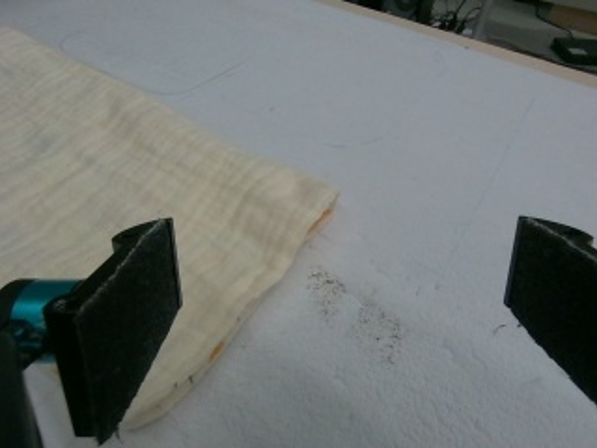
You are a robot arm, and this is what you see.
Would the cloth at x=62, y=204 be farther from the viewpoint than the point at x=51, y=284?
yes
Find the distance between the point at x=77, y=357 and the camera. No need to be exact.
about 6 cm
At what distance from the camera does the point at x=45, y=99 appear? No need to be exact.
about 27 cm
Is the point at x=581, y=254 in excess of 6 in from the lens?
no
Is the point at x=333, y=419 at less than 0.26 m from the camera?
yes
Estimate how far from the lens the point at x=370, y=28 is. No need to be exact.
about 38 cm
